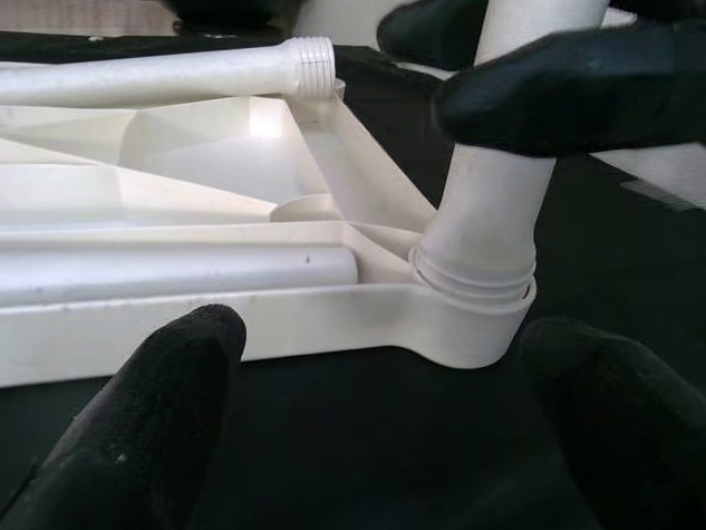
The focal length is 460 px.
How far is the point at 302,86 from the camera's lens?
385mm

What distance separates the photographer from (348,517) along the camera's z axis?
0.499 feet

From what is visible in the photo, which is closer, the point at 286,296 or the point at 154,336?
the point at 154,336

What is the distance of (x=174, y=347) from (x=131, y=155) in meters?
0.272

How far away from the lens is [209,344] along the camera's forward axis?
79 millimetres

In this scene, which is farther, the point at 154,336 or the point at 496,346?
the point at 496,346

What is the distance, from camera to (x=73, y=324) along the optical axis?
0.167 m

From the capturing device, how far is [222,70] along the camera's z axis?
370 mm

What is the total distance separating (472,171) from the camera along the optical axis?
164 mm

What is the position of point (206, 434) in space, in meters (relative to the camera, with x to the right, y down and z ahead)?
(-0.024, 0.028, 0.074)

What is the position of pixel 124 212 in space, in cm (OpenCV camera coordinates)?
(-11.5, -2.6, 22.8)

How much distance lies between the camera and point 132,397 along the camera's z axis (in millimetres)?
63

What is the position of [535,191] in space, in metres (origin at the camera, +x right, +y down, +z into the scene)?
(0.066, -0.026, 0.164)

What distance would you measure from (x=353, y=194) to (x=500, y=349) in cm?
15.7

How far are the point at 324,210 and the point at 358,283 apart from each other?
4.7 centimetres

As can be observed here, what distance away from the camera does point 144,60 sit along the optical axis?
1.185 feet

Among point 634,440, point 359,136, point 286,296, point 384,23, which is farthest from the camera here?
point 359,136

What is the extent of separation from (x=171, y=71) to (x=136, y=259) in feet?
0.780

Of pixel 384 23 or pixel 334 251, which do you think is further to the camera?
pixel 334 251

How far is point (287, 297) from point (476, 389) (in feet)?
0.309

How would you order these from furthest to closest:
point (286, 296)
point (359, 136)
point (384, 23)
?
point (359, 136) > point (286, 296) > point (384, 23)

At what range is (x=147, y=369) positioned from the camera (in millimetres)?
68

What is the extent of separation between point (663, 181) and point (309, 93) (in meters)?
0.338
